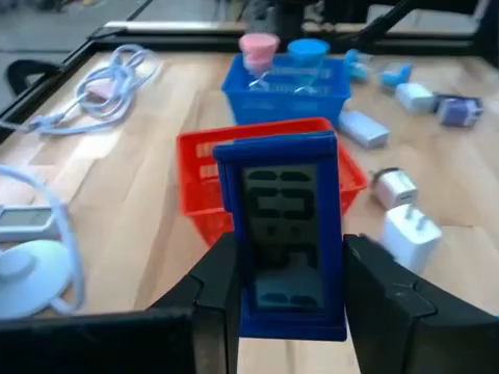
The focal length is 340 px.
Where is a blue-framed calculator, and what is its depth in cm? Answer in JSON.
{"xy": [283, 234], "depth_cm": 9.3}
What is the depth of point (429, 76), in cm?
55.5
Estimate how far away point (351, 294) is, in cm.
9.0
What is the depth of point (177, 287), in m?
0.070
